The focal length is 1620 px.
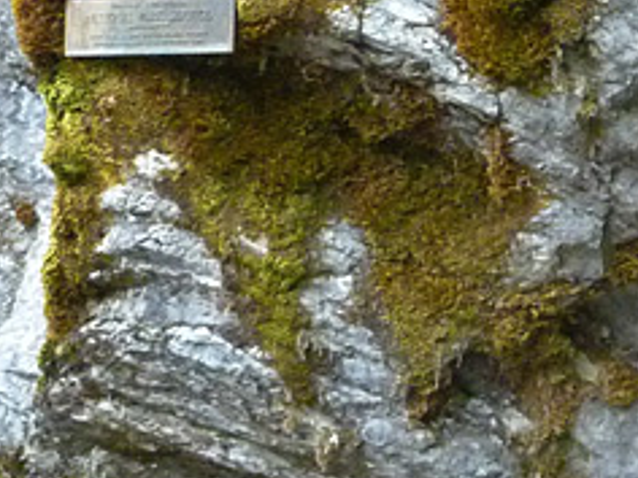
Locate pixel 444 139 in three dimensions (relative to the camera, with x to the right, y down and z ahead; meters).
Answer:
(0.45, -0.36, 5.87)

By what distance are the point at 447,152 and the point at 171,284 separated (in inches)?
46.0

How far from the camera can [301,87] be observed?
19.7 ft

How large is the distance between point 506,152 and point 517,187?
15 centimetres

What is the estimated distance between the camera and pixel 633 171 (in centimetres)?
560

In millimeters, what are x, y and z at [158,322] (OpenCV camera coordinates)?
(-566, 309, 6401)

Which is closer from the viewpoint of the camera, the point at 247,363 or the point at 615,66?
the point at 615,66

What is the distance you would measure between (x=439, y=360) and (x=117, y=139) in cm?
142

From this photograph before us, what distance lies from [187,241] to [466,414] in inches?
48.0

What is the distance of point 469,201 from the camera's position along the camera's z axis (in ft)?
19.5

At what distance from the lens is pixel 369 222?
608 centimetres

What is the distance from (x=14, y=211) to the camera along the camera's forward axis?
6.76 meters

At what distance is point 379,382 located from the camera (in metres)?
6.20

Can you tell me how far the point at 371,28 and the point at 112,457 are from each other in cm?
222

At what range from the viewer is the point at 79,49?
239 inches

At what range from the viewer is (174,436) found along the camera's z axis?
6.65 m

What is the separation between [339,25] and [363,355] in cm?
127

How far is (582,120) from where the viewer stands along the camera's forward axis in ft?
18.0

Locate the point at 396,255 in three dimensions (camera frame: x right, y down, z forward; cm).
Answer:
(29, 6, 605)
